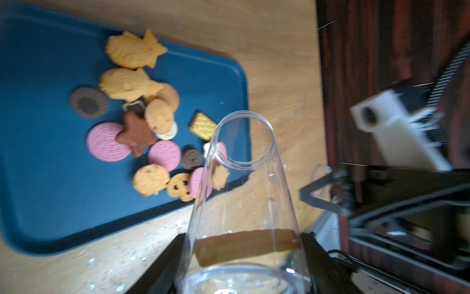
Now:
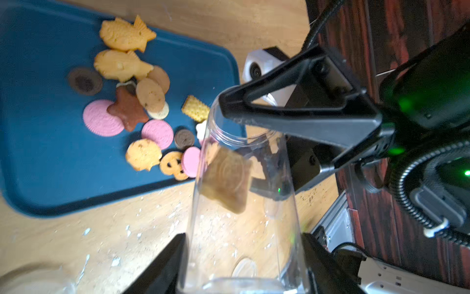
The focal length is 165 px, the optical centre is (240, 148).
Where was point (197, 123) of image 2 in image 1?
[204, 141]
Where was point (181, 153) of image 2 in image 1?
[188, 174]
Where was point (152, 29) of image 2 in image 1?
[163, 44]
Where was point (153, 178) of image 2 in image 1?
[160, 201]
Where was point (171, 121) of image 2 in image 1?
[179, 140]
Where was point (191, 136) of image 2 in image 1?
[198, 156]
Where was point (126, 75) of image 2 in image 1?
[134, 95]
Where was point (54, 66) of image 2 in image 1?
[56, 87]
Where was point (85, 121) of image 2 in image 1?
[90, 146]
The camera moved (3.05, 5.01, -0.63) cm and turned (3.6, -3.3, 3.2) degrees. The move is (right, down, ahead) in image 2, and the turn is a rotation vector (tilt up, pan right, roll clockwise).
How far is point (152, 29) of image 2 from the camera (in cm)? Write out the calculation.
In image 1: (163, 44)
Lens distortion: small, but non-square pixels can throw off triangulation
Depth by eye: about 24.4 cm
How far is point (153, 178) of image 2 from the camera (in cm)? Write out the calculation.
In image 1: (160, 201)
Lens distortion: small
Corrected for the turn = (160, 201) rotated by (-3.6, 3.3, -3.2) degrees = (173, 215)
Shift in y = 215 - 178 = 37 px
Pixels from centre = 215 - 148 = 67 px
Depth = (focal length * move down - pixels from centre * move ahead) / shift = (165 * 5.01 - 67 * (-0.63)) / 37 = (826.65 - (-42.21)) / 37 = 868.86 / 37 = 23.5 cm
